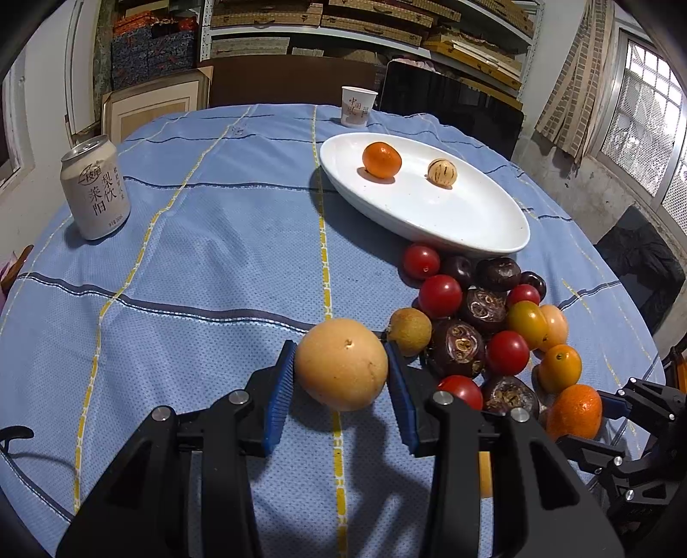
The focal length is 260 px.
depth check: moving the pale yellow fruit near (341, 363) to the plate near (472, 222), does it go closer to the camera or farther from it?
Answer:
farther
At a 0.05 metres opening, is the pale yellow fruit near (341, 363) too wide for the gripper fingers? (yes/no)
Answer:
no
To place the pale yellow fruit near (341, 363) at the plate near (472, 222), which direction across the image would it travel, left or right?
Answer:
right
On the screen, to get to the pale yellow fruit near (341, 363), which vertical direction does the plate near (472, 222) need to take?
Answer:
down
